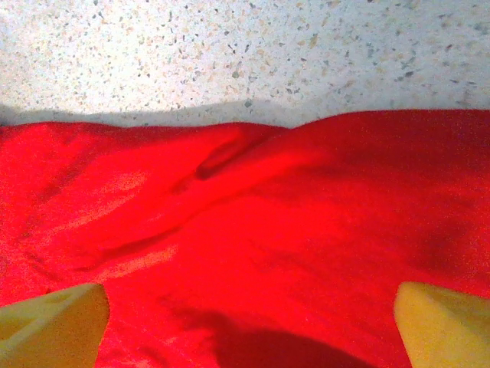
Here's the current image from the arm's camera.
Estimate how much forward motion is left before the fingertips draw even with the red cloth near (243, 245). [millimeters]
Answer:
Around 60 millimeters
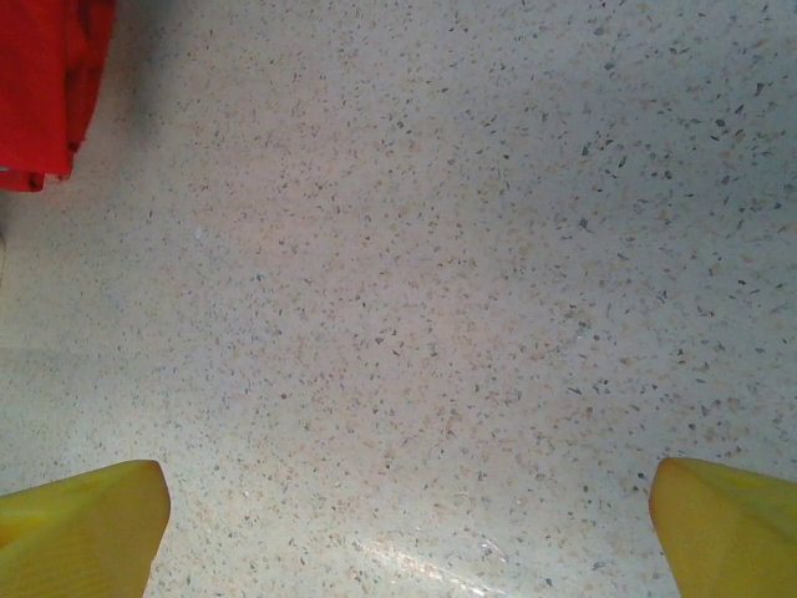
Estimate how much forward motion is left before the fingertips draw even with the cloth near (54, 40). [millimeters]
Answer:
Around 274 millimeters
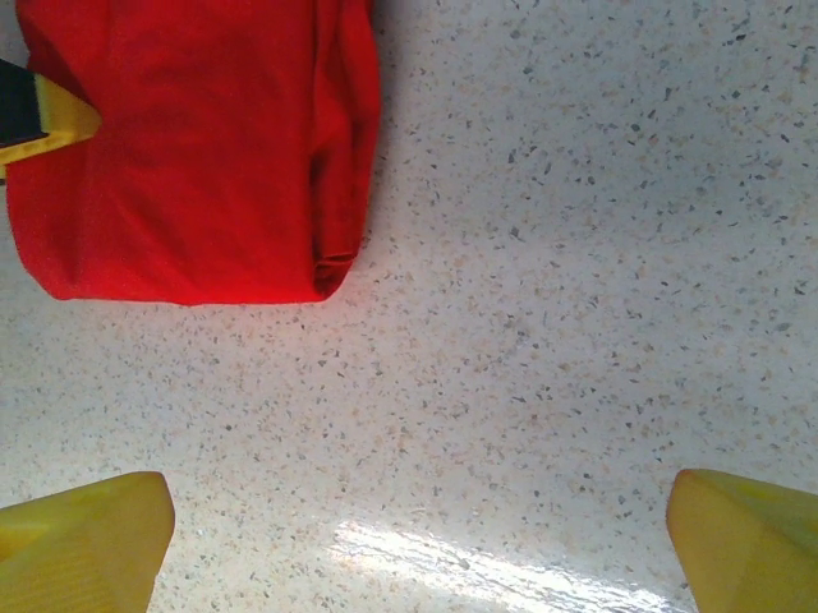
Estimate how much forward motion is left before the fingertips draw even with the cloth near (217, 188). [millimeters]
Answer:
Around 160 millimeters
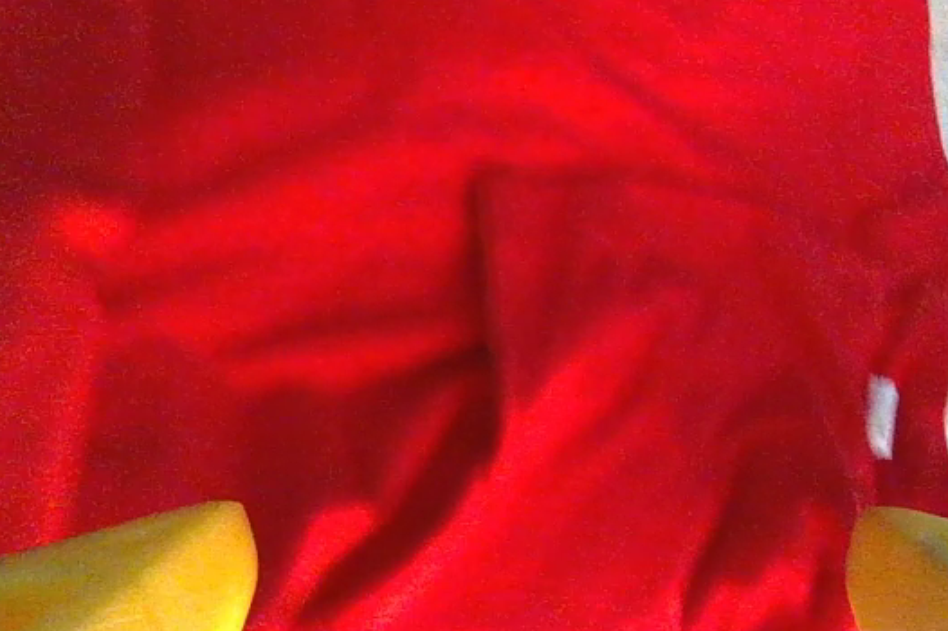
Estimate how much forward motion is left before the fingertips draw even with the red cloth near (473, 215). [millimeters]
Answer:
Around 110 millimeters
